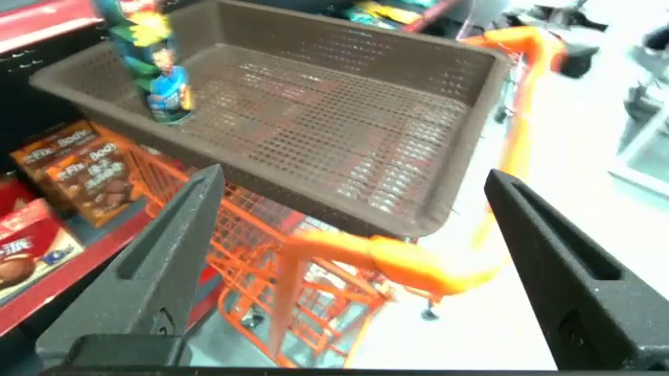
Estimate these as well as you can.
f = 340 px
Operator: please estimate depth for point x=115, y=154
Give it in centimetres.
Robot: Roughly 71.3 centimeters.
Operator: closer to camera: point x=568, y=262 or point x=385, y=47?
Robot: It's point x=568, y=262.
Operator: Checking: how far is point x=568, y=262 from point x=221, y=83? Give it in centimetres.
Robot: It comes to 59.0 centimeters.
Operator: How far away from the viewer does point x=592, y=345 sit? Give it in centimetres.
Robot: Depth: 7.2 centimeters.
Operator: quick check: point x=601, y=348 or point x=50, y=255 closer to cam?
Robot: Point x=601, y=348, it seems.
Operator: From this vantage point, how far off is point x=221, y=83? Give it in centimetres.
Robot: Roughly 58.1 centimeters from the viewpoint.
